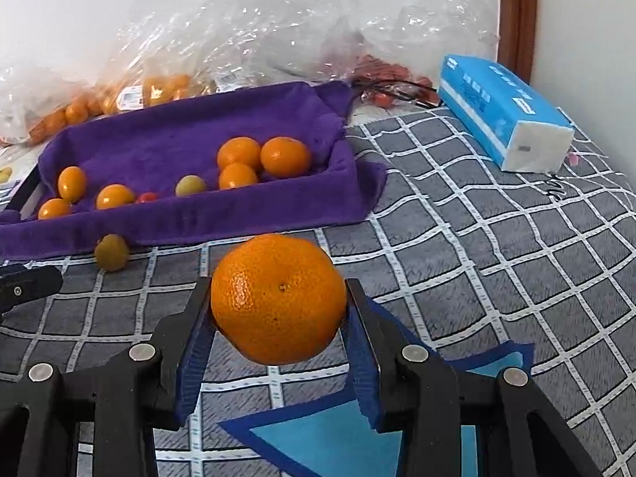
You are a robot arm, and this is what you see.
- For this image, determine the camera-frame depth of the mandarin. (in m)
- The mandarin sits about 0.096 meters away.
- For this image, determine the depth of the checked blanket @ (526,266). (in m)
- The checked blanket sits about 0.187 meters away.
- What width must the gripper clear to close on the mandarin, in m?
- I'd say 0.040 meters.
